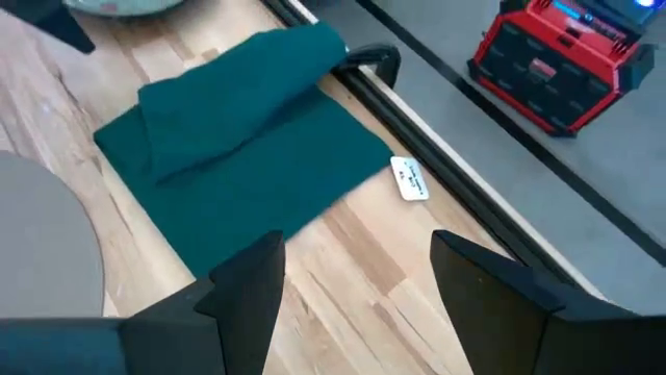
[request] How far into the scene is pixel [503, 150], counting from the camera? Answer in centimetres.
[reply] 141.3 cm.
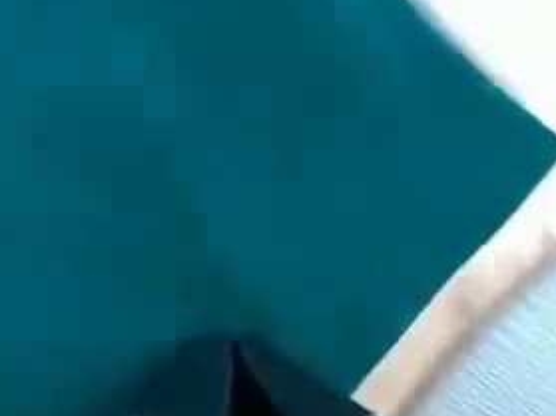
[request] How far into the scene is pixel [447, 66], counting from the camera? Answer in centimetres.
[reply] 11.3 cm.
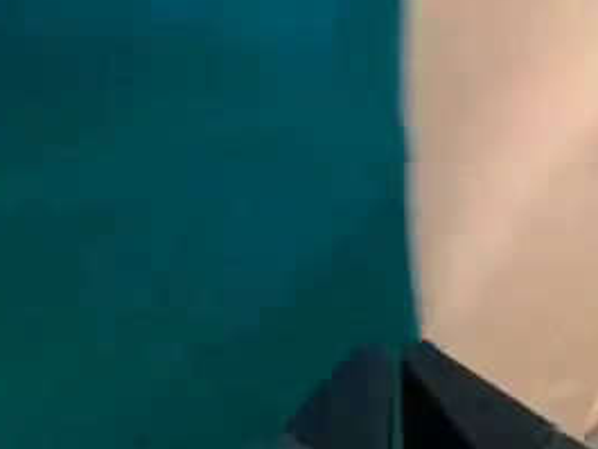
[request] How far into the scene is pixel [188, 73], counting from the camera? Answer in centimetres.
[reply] 14.8 cm.
